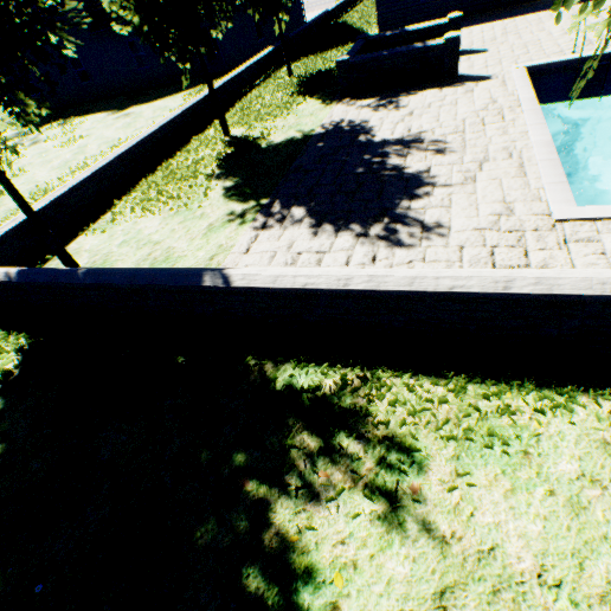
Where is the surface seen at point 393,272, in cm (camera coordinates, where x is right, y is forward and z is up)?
(92, 398, 34)

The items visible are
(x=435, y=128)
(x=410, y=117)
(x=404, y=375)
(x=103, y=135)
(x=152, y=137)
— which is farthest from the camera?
(x=103, y=135)

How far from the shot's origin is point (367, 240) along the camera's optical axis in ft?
19.7

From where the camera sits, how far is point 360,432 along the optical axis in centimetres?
366

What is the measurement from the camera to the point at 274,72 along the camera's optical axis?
1793 cm

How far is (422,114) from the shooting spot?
961 cm

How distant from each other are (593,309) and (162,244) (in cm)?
692

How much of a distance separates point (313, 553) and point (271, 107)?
1369 cm

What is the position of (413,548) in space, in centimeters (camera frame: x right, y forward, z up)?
(82, 287, -184)

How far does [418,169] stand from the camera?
741cm

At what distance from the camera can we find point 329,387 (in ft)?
13.3

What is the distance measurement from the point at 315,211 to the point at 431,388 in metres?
4.33

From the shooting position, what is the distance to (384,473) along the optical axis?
3330mm

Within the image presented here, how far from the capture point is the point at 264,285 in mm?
4430

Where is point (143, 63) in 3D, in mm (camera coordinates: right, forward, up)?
(-14112, 32997, 21124)

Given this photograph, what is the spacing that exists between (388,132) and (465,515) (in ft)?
28.2

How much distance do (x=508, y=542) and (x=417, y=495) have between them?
684mm

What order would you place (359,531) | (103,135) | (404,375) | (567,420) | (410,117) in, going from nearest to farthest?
(359,531), (567,420), (404,375), (410,117), (103,135)

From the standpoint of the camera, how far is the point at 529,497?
2.95 metres

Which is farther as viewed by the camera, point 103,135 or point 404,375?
point 103,135

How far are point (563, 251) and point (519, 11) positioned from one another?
17005mm

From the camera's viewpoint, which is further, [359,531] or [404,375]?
[404,375]

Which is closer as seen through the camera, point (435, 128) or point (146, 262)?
point (146, 262)
